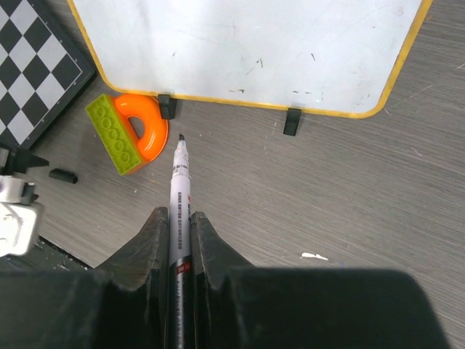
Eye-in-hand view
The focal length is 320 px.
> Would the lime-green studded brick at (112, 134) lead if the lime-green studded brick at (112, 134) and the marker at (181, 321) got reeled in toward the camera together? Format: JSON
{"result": "no"}
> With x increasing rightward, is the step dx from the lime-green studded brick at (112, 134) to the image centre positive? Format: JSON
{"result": "yes"}
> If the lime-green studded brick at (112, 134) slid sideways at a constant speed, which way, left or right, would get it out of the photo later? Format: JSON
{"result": "right"}
